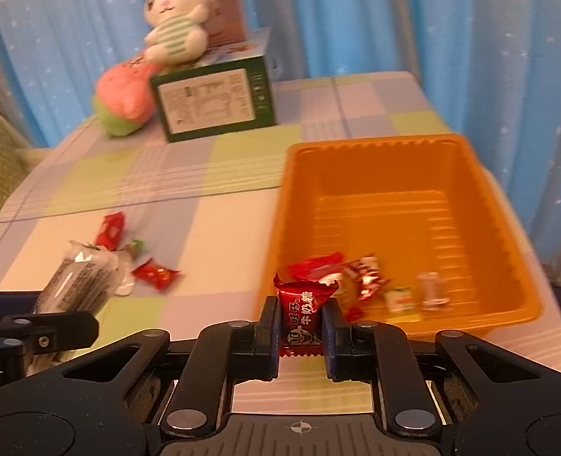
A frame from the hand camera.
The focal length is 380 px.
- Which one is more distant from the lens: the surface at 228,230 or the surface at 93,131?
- The surface at 93,131.
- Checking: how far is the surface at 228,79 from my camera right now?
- 612 mm.
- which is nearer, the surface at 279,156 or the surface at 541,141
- The surface at 279,156.
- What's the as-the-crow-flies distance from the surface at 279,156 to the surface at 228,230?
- 165 mm.
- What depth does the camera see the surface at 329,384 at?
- 303 mm.
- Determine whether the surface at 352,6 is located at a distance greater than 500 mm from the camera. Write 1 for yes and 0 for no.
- 1
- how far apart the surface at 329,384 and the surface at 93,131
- 785 mm.
